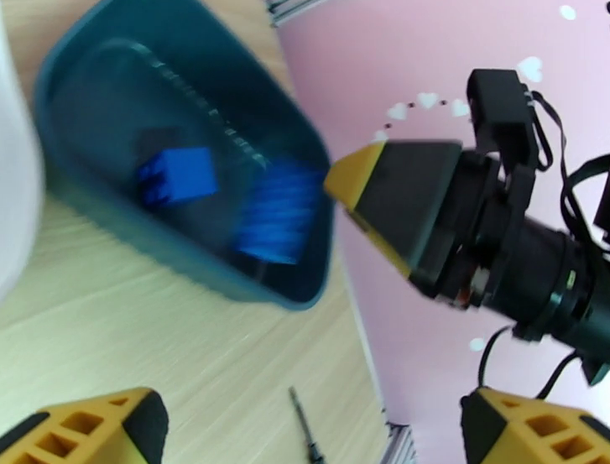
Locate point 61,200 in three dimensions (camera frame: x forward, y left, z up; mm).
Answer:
(155, 132, 18)

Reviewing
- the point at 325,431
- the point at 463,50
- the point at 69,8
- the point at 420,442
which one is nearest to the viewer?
the point at 69,8

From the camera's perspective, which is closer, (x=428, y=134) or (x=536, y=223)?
(x=536, y=223)

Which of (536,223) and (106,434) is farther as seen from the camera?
(536,223)

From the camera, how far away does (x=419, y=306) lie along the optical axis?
1.600 ft

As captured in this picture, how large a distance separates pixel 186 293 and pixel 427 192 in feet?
0.568

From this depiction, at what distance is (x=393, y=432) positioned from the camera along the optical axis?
53.1cm

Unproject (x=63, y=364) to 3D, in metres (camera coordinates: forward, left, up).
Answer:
(0.146, 0.133, -0.071)

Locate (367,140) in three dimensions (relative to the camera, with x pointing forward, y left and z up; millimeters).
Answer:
(472, -85, 126)

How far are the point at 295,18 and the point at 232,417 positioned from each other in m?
0.524

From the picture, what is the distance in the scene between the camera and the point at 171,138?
9.54 inches

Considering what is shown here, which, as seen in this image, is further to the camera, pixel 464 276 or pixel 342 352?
pixel 342 352

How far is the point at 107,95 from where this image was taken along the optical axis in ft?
0.645

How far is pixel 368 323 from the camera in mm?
530

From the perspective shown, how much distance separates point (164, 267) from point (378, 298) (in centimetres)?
36.6

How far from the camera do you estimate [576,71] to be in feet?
1.004

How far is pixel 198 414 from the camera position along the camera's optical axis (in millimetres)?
214

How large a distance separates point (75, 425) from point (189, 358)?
0.535 feet

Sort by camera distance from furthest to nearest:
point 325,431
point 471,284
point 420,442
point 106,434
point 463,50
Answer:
point 420,442 → point 463,50 → point 325,431 → point 471,284 → point 106,434

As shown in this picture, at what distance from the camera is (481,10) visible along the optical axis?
0.346 metres

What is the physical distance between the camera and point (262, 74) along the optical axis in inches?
9.86

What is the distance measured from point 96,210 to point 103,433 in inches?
4.51

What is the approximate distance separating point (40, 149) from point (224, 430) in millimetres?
224
